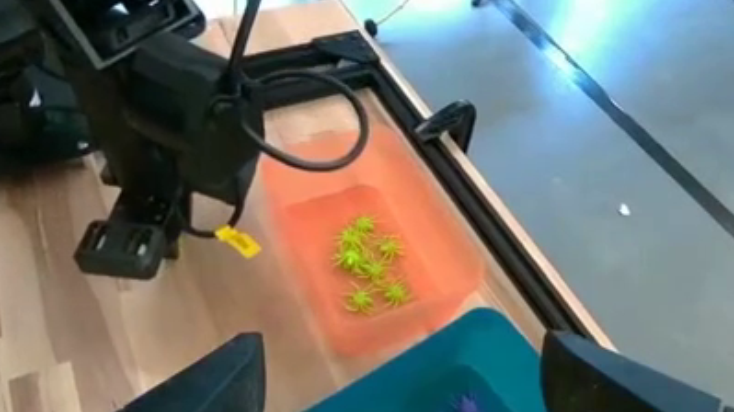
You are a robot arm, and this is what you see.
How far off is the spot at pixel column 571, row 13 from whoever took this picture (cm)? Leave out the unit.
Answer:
256.8
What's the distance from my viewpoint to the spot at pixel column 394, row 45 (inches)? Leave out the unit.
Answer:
90.2
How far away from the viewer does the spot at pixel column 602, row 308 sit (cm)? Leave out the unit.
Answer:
156.9
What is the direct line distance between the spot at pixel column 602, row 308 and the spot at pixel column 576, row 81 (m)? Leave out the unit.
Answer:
1.003
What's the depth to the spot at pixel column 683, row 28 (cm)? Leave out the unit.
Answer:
257.2
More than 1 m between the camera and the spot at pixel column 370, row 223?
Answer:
no
